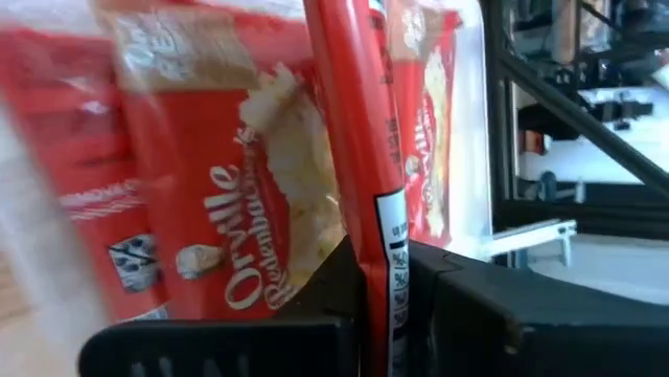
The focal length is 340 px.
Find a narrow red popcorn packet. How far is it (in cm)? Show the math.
Position in the image: (354, 126)
Endpoints: (341, 190), (405, 179)
Size in the image = sqrt((405 - 341)**2 + (190 - 179)**2) = 65 px
Actual size ~ 1.4 cm
Distance from the camera = focal length * actual size / size in the image = 340 * 1.4 / 65 = 7.3 cm
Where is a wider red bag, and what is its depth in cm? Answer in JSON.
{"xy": [225, 189], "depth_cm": 11.8}
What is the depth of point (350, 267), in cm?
8.0
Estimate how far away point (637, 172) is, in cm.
40.5
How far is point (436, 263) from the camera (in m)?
0.07
